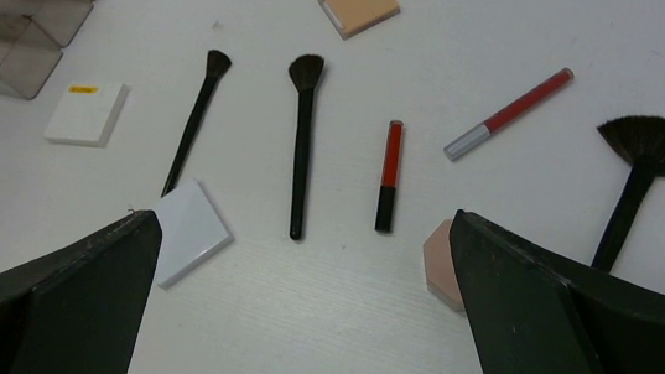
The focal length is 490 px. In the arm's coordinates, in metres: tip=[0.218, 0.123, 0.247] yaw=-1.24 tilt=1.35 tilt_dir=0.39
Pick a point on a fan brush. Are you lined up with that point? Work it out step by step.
Fan brush: pixel (647, 161)
Where the gripper would land if lowered vertically: (383, 336)
Gap right in the picture ≈ 0.210 m
Gap up in the picture ≈ 0.118 m
Picture right, in the arm's axes = (cos(yaw), sin(yaw)) = (cos(-1.24), sin(-1.24)) = (0.325, -0.946)
Picture up, in the arm's axes = (-sin(yaw), cos(yaw)) = (0.946, 0.325)
Move = gap right × picture right + gap up × picture up = 0.210 × (0.325, -0.946) + 0.118 × (0.946, 0.325) = (0.180, -0.160) m
New position = tip + move = (0.218, 0.123) + (0.180, -0.160) = (0.398, -0.037) m
Length of the move = √(0.180² + (-0.160)²) = 0.241 m
Lined up (within 0.02 m)? 0.241 ≥ 0.02, so no
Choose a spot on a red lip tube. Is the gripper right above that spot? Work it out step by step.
Red lip tube: pixel (389, 173)
Where the gripper would land if lowered vertically: (383, 336)
Gap right in the picture ≈ 0.014 m
Gap up in the picture ≈ 0.128 m
Picture right, in the arm's axes = (cos(yaw), sin(yaw)) = (cos(-1.24), sin(-1.24)) = (0.325, -0.946)
Picture up, in the arm's axes = (-sin(yaw), cos(yaw)) = (0.946, 0.325)
Move = gap right × picture right + gap up × picture up = 0.014 × (0.325, -0.946) + 0.128 × (0.946, 0.325) = (0.126, 0.028) m
New position = tip + move = (0.218, 0.123) + (0.126, 0.028) = (0.344, 0.151) m
Length of the move = √(0.126² + 0.028²) = 0.129 m
Lined up (within 0.02 m)? 0.129 ≥ 0.02, so no
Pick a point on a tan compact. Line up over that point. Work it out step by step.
Tan compact: pixel (358, 3)
Where the gripper would land if lowered vertically: (383, 336)
Gap right in the picture ≈ -0.002 m
Gap up in the picture ≈ 0.330 m
Picture right, in the arm's axes = (cos(yaw), sin(yaw)) = (cos(-1.24), sin(-1.24)) = (0.325, -0.946)
Picture up, in the arm's axes = (-sin(yaw), cos(yaw)) = (0.946, 0.325)
Move = gap right × picture right + gap up × picture up = -0.002 × (0.325, -0.946) + 0.330 × (0.946, 0.325) = (0.312, 0.109) m
New position = tip + move = (0.218, 0.123) + (0.312, 0.109) = (0.530, 0.232) m
Length of the move = √(0.312² + 0.109²) = 0.330 m
Lined up before the move (within 0.02 m)? 0.330 ≥ 0.02, so no
